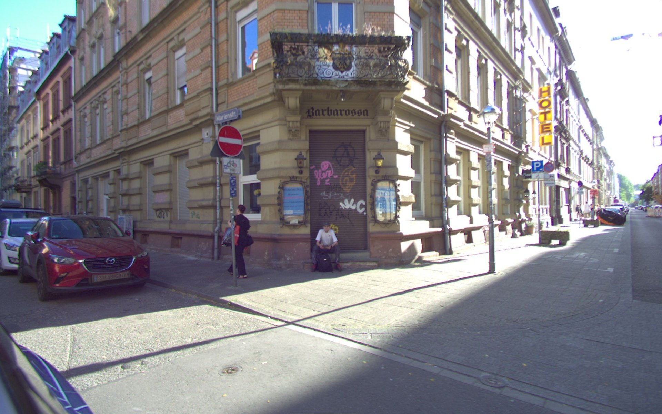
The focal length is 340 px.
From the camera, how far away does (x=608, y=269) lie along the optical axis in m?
7.61

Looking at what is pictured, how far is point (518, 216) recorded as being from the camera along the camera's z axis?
17.5 meters

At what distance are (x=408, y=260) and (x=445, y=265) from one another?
0.96 m

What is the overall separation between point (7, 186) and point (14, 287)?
42169mm

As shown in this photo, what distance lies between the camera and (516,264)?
834cm

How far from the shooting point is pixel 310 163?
890cm

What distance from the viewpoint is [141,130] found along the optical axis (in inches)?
554

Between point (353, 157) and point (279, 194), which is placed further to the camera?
point (353, 157)

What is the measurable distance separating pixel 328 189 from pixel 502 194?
1080 cm

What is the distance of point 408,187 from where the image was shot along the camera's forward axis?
9.22 meters

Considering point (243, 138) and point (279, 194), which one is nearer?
point (243, 138)

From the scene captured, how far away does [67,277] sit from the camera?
5865 mm

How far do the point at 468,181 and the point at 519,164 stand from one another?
7210mm

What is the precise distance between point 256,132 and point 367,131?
3.02 meters

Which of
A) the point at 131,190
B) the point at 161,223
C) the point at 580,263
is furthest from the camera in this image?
the point at 131,190

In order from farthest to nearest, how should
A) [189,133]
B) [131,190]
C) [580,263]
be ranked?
[131,190] > [189,133] > [580,263]

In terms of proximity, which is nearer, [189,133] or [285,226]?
[285,226]

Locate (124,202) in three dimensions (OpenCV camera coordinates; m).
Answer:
(-8.87, -0.15, 15.20)

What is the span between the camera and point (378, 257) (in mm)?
8425

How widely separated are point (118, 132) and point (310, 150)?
12.6 m

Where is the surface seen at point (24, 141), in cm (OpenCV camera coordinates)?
(-2831, -592, 3239)

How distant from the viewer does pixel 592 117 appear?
53904 millimetres

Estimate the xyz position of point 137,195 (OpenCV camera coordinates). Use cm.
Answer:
(-793, -44, 1447)
